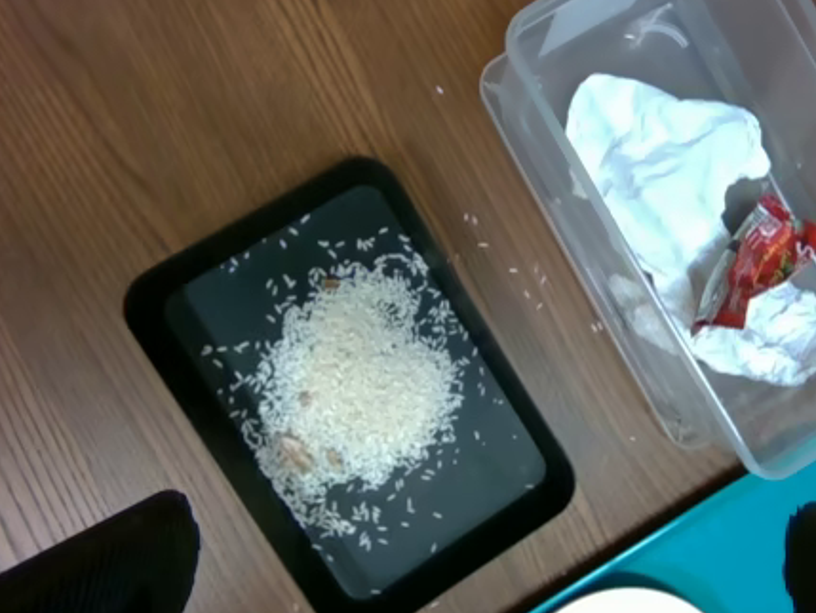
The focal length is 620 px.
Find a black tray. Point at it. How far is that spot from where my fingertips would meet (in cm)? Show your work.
Where the fingertips would meet: at (490, 528), depth ≈ 9.5 cm
Black tray: at (198, 303), depth ≈ 40.8 cm
Ahead = object depth - fingertip depth = 40.8 - 9.5 = 31.3 cm
Right of the fingertips ≈ -19.7 cm
Down from the fingertips ≈ -3.8 cm
Total distance = sqrt(ahead^2 + right^2 + down^2) = sqrt(31.3^2 + (-19.7)^2 + (-3.8)^2) = 37.2 cm
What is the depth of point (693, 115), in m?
0.437
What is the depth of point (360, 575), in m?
0.424
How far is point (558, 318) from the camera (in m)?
0.452
